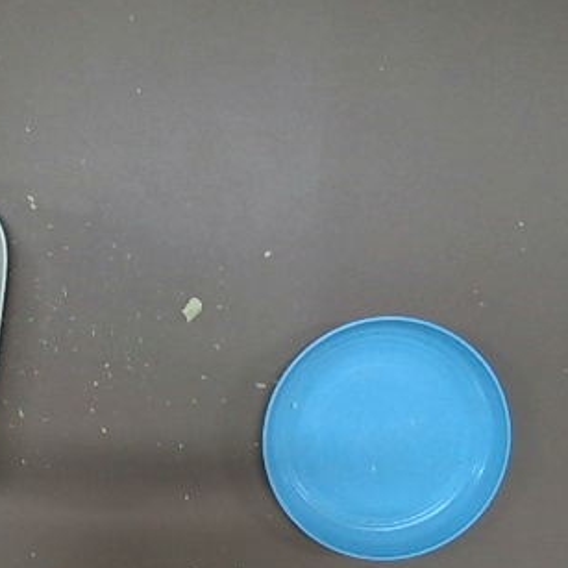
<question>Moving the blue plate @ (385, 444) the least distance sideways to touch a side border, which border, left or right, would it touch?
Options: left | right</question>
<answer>right</answer>
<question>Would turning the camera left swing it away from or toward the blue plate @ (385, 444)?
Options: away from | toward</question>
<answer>away from</answer>
